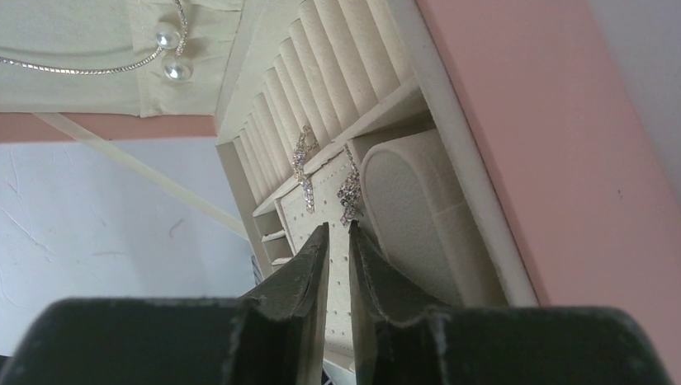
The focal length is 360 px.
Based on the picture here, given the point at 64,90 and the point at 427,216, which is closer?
the point at 427,216

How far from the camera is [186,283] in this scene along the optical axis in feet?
2.031

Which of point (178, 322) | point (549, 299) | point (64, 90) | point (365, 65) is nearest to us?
point (178, 322)

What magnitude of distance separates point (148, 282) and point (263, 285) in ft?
1.919

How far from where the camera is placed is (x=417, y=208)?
0.097m

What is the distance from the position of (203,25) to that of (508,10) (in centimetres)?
14.0

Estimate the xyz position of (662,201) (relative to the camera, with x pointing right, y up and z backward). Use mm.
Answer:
(101, -3, -110)

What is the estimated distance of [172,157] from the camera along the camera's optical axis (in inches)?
19.58

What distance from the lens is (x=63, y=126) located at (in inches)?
9.37

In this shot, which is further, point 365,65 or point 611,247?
point 365,65

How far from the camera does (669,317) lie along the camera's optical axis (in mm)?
98

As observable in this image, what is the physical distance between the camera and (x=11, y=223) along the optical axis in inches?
17.01

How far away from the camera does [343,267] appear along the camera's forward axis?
6.77 inches

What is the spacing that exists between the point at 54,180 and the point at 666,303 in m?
0.558

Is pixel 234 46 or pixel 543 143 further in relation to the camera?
pixel 234 46

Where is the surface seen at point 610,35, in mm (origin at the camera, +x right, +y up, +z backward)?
(91, 53, -117)

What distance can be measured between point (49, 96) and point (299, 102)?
16.3 centimetres

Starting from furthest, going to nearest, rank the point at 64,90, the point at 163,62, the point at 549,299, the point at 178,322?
the point at 64,90, the point at 163,62, the point at 549,299, the point at 178,322

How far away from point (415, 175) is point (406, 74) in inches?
1.36

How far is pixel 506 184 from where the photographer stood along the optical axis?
0.268ft

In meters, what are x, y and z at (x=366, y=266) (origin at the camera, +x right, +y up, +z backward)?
(0.007, -0.020, -0.096)

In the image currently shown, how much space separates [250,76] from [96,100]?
116 millimetres

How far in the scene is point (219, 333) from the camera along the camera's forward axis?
31mm
